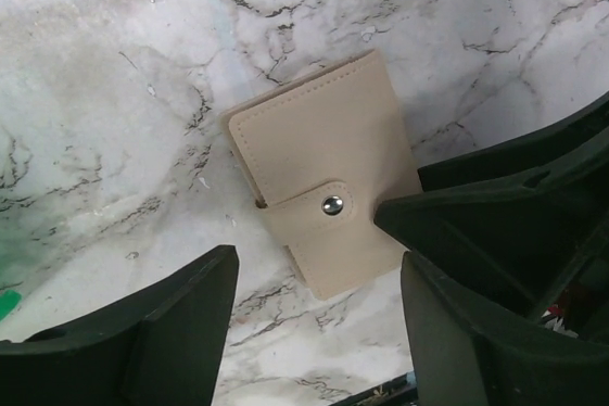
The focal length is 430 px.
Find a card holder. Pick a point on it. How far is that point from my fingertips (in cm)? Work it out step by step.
Where the fingertips would meet: pixel (314, 262), depth: about 14.9 cm
Card holder: pixel (321, 146), depth: about 19.1 cm
Ahead = object depth - fingertip depth = 19.1 - 14.9 = 4.2 cm
Right of the fingertips: about 0.1 cm
Down from the fingertips: about -4.7 cm
Distance = sqrt(ahead^2 + right^2 + down^2) = sqrt(4.2^2 + 0.1^2 + (-4.7)^2) = 6.3 cm
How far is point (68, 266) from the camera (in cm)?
20.1
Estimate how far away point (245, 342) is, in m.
0.245
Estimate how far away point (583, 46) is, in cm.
22.3
